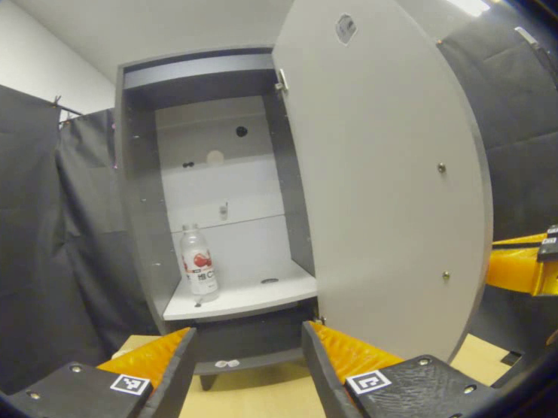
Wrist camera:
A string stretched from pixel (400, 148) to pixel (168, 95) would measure 586mm.
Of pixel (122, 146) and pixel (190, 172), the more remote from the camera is pixel (190, 172).
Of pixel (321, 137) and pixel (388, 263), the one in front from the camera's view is pixel (388, 263).
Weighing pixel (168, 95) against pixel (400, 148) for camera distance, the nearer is pixel (400, 148).
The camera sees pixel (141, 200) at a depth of 464mm.
